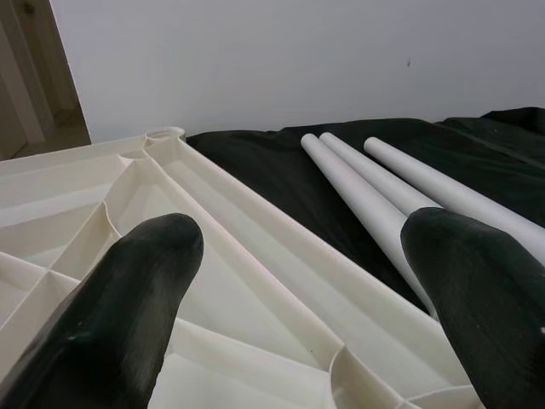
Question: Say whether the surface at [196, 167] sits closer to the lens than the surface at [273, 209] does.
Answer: No.

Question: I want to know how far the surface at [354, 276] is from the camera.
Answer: 0.237 m.

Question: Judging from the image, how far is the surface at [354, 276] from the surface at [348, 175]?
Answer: 0.181 m.

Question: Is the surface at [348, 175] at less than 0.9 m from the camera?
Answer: Yes.

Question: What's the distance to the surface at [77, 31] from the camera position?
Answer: 0.456 m.

